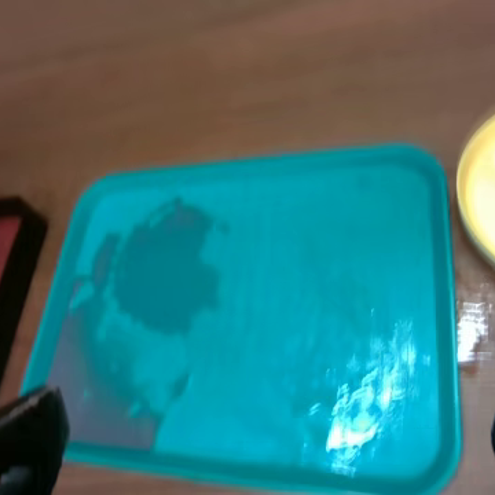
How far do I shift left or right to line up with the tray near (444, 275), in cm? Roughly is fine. Right 14 cm
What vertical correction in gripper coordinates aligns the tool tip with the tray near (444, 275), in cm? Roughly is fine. Down 11 cm
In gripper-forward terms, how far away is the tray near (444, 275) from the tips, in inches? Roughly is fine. 10 in
